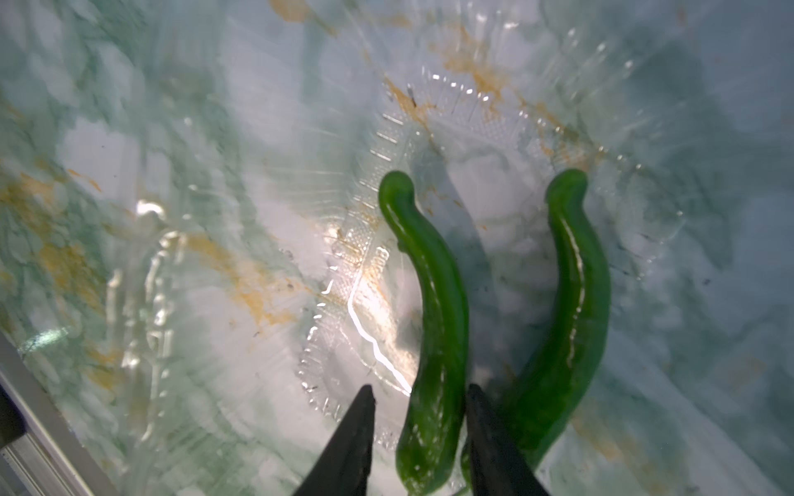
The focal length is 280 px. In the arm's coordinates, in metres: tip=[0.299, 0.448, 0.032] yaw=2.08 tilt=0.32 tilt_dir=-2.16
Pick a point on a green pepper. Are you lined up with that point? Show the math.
Green pepper: pixel (434, 419)
Where the gripper would land: (411, 401)
Error right in the picture: about 0.008 m
Error up in the picture: about -0.001 m
Picture right, in the arm's axes = (cos(yaw), sin(yaw)) = (cos(2.08), sin(2.08)) = (-0.487, 0.873)
Picture up, in the arm's axes = (-sin(yaw), cos(yaw)) = (-0.873, -0.487)
Move = error right * picture right + error up * picture up = 0.008 * (-0.487, 0.873) + (-0.001) * (-0.873, -0.487) = (-0.003, 0.007) m
New position = tip + move = (0.299, 0.448) + (-0.003, 0.007) = (0.296, 0.455) m
Length of the move = sqrt((-0.003)^2 + 0.007^2) = 0.008 m
Lined up (within 0.02 m)? 0.008 < 0.02, so yes
